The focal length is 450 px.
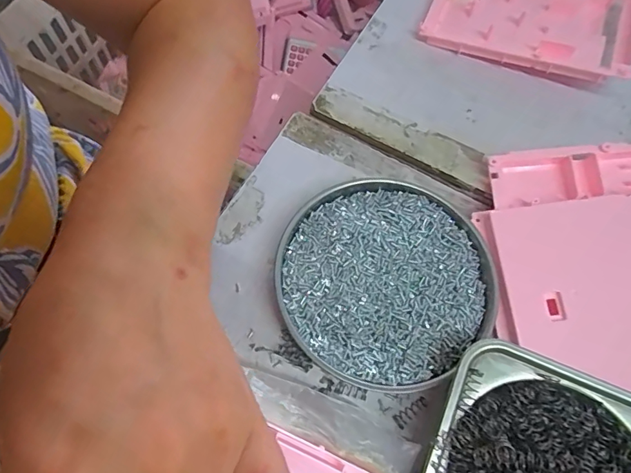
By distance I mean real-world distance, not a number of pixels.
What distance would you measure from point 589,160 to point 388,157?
13.7cm

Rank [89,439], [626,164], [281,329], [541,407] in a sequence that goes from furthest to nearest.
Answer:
1. [626,164]
2. [281,329]
3. [541,407]
4. [89,439]

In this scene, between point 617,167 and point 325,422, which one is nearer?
point 325,422

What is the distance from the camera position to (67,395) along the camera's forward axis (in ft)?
0.401

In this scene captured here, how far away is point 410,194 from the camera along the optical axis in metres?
0.312

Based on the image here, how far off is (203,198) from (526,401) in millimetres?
191

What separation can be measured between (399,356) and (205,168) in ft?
0.541

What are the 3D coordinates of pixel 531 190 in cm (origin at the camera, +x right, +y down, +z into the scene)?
(15.6, -3.3, 33.6)

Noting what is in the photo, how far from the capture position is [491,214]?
0.305 meters

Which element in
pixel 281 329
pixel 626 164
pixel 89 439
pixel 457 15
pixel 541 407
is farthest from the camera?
pixel 457 15

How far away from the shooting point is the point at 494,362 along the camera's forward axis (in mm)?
246

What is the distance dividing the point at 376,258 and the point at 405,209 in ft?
0.132

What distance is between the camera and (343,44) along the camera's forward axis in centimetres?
89.4

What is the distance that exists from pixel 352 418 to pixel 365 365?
0.118ft

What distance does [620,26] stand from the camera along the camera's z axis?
41.2 cm

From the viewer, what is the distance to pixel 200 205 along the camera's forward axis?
0.590ft

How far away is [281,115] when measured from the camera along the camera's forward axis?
75.4 cm

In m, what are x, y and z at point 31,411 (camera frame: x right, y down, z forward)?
(-0.078, 0.048, 0.119)

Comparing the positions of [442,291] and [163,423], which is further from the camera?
[442,291]

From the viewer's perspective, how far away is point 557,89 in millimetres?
379

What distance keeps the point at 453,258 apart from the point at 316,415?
133 millimetres

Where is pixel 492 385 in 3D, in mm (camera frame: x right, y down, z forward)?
(92, 78, 241)

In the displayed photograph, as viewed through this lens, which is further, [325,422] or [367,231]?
[367,231]
